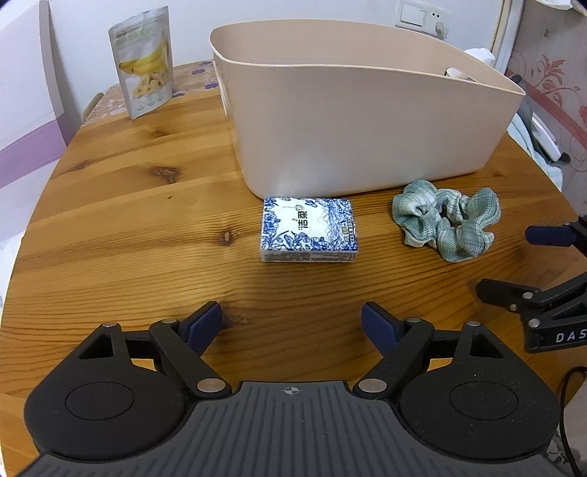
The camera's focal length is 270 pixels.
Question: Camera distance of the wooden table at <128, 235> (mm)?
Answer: Depth: 200 mm.

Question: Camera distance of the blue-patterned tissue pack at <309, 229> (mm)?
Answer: Depth: 179 mm.

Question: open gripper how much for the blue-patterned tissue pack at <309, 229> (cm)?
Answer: Around 6.3 cm, I'd say.

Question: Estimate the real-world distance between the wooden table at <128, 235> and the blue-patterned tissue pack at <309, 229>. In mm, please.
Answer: Straight line: 150 mm.

